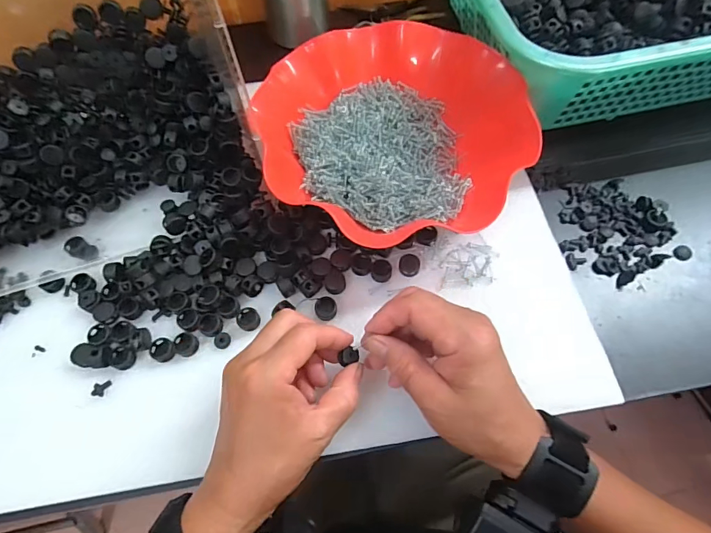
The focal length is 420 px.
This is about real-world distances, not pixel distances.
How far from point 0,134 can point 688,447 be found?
4.702 ft

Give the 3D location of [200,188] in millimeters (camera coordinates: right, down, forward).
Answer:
(-134, -67, 368)

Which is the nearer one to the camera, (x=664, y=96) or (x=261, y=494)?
(x=261, y=494)

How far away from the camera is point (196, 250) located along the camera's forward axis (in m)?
0.343

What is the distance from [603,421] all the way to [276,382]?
3.513 ft

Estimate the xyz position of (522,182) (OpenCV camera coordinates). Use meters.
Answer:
(0.151, -0.076, 0.385)

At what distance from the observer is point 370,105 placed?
1.317ft

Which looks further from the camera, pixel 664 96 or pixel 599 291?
pixel 664 96

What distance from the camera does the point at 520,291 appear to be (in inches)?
13.21

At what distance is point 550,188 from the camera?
39.2 centimetres

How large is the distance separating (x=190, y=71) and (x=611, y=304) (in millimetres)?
403

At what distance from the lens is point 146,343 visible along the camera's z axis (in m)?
0.320

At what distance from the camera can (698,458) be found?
1.033 m

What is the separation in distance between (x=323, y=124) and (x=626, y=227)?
0.280 meters

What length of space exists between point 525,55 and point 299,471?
0.335m

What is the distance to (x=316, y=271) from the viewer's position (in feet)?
1.125

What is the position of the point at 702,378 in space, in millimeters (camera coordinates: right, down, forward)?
(256, 83, 314)

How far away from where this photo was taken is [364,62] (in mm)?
408

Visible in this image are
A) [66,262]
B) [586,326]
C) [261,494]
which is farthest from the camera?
[66,262]

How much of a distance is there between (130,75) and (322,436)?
355 mm

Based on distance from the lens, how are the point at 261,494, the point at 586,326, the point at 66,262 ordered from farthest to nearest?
the point at 66,262 > the point at 586,326 > the point at 261,494

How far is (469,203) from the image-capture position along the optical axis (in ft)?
1.102
